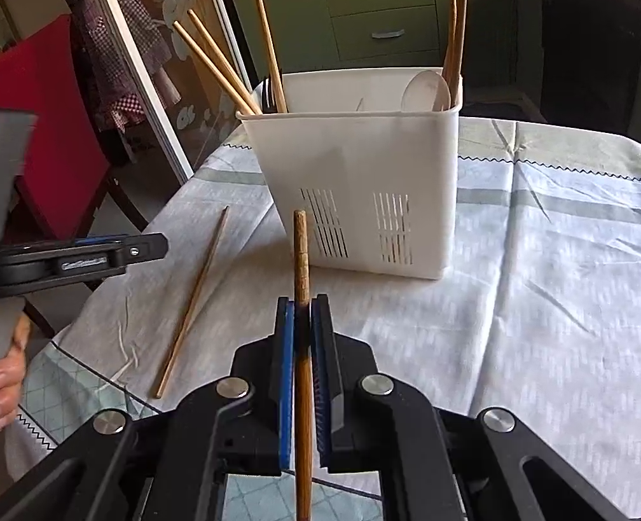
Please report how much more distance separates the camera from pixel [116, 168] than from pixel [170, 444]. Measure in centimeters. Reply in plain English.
The gap is 198.0 cm.
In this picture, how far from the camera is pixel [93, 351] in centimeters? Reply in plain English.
I'd estimate 33.3 cm.
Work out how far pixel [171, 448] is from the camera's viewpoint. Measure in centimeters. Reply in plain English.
Estimated at 6.3 cm.
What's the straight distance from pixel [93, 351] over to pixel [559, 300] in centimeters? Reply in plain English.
Around 42.2 cm.
